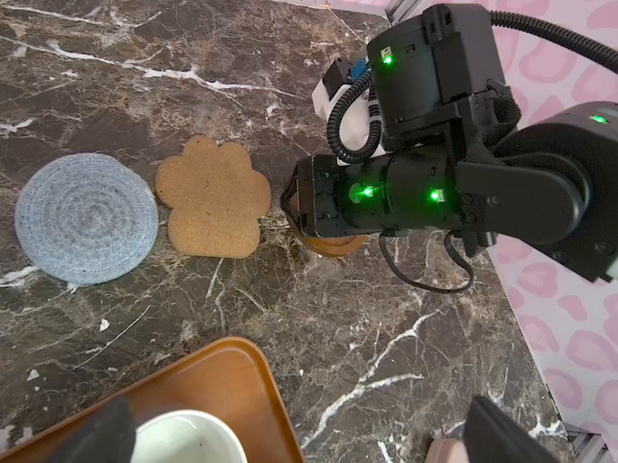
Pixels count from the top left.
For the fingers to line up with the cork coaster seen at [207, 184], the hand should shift 9 centimeters to the left.
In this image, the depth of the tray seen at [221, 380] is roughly 30 centimeters.
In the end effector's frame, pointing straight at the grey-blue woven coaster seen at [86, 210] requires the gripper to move down.
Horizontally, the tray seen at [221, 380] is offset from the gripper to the left.
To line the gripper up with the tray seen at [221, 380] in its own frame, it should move 6 centimeters to the left and 17 centimeters down.
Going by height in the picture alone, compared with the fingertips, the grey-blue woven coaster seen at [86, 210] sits higher.
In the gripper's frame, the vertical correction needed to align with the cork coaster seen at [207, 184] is 4 centimeters down.
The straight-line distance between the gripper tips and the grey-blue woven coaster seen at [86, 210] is 27 centimeters.
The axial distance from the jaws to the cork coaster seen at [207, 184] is 27 centimeters.
